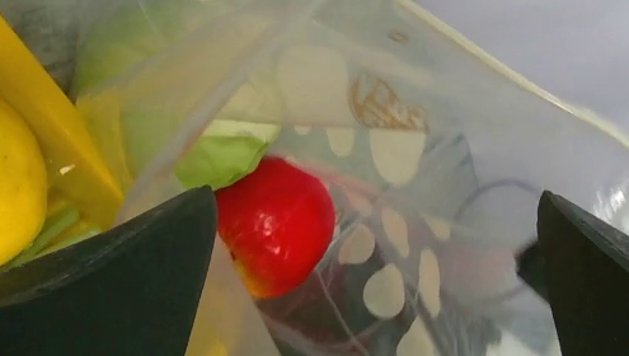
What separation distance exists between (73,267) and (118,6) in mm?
270

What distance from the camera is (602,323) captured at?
0.317 ft

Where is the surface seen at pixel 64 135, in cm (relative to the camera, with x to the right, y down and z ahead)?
(-10.8, -1.9, 25.7)

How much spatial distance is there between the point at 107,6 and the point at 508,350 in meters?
0.328

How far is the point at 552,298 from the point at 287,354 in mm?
315

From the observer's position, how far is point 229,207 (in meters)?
0.319

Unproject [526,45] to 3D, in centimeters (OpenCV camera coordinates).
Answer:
(20.8, -13.0, 50.9)

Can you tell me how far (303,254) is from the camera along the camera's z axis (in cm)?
32.8

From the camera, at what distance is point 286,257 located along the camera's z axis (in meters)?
0.323

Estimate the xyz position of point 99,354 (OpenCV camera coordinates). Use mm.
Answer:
(-35, 29, 100)

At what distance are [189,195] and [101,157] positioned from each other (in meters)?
0.145

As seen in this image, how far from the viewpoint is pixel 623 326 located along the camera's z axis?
8.8 cm

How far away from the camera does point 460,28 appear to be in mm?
547

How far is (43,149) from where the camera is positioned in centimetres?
27.3

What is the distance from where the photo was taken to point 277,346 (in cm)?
42.2

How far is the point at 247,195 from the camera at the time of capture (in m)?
0.320
